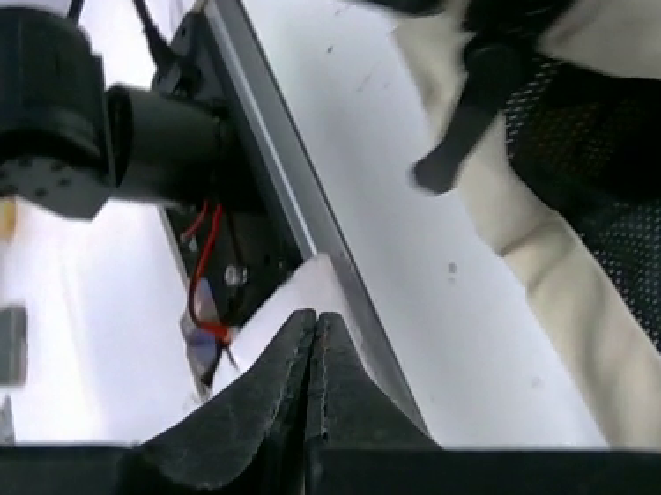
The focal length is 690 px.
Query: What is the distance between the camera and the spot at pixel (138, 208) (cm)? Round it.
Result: 51cm
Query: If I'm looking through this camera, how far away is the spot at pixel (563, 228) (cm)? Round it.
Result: 23cm
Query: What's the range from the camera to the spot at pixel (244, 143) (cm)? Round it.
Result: 38cm
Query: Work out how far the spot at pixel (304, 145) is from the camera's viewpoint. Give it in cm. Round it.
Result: 35cm
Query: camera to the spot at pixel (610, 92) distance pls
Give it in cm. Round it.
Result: 21cm
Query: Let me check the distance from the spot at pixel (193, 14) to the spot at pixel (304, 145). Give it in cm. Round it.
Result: 14cm
